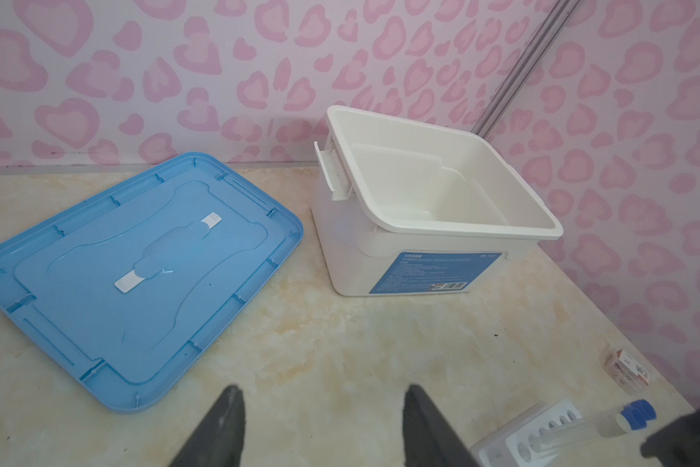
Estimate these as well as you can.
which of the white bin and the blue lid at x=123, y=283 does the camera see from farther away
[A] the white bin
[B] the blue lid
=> A
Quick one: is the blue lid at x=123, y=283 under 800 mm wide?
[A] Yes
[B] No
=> A
